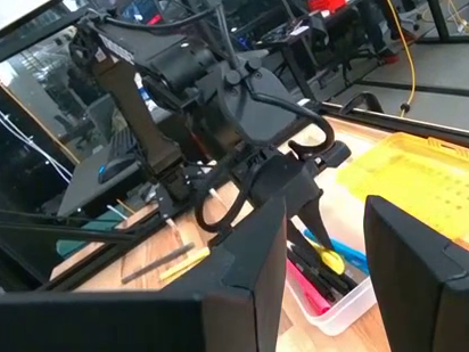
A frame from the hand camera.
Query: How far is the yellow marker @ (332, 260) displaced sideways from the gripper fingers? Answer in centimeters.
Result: 3.7 centimetres right.
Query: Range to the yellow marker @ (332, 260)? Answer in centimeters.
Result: 40.1 centimetres.
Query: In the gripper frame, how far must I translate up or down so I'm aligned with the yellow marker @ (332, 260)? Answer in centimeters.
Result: 20.2 centimetres down.
